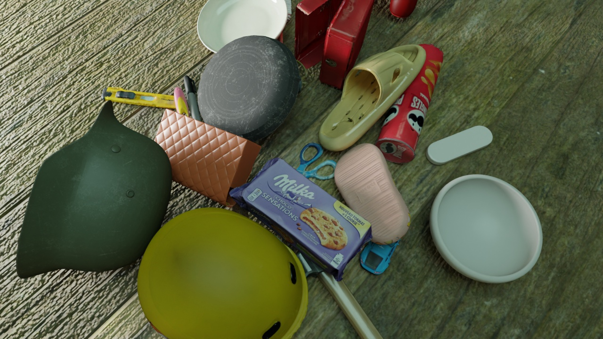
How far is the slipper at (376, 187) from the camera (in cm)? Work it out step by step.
Edge pixels: (349, 150), (397, 241)
Physical size across the view ~ 17.0 cm
Apparent size = sqrt((397 - 349)**2 + (241 - 150)**2) = 103 px
Focal length ~ 430 px
Depth = focal length * physical size / apparent size = 430 * 17.0 / 103 = 71.0 cm
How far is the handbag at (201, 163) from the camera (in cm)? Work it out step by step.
Edge pixels: (154, 138), (248, 177)
Physical size across the view ~ 16.6 cm
Apparent size = sqrt((248 - 154)**2 + (177 - 138)**2) = 102 px
Depth = focal length * physical size / apparent size = 430 * 16.6 / 102 = 70.0 cm
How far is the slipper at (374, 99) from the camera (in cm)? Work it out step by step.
Edge pixels: (419, 44), (324, 147)
Physical size across the view ~ 25.1 cm
Apparent size = sqrt((419 - 324)**2 + (147 - 44)**2) = 140 px
Depth = focal length * physical size / apparent size = 430 * 25.1 / 140 = 77.1 cm
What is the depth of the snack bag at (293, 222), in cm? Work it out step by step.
Edge pixels: (253, 177), (356, 254)
Physical size across the view ~ 19.2 cm
Apparent size = sqrt((356 - 253)**2 + (254 - 177)**2) = 129 px
Depth = focal length * physical size / apparent size = 430 * 19.2 / 129 = 64.0 cm
